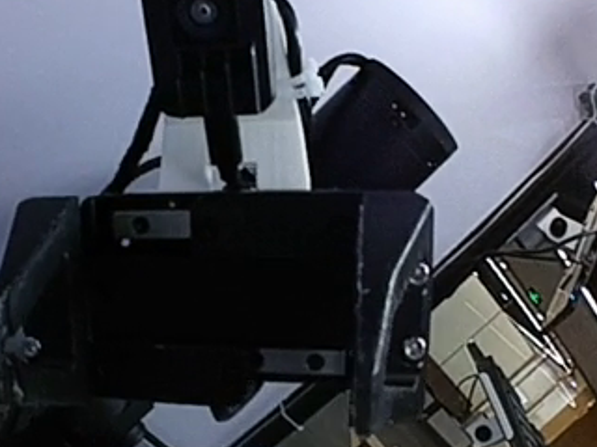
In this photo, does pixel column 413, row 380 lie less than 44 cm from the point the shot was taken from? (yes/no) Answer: yes
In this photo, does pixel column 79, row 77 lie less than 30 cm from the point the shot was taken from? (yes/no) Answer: no
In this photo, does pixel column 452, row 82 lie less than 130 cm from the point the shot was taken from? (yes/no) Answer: yes
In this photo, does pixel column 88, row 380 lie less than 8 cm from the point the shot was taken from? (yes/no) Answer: no
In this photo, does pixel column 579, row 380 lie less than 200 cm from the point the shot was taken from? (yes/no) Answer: no
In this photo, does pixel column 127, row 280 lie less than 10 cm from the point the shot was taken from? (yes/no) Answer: no
